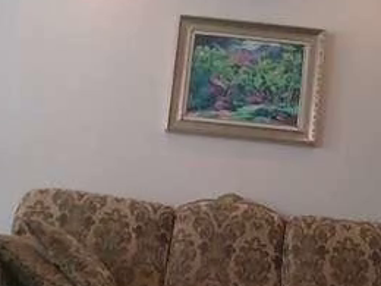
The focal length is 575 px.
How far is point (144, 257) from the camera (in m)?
2.626
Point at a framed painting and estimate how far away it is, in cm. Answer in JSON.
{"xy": [246, 81], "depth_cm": 305.6}
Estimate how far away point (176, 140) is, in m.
3.022
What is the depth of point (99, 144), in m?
3.015
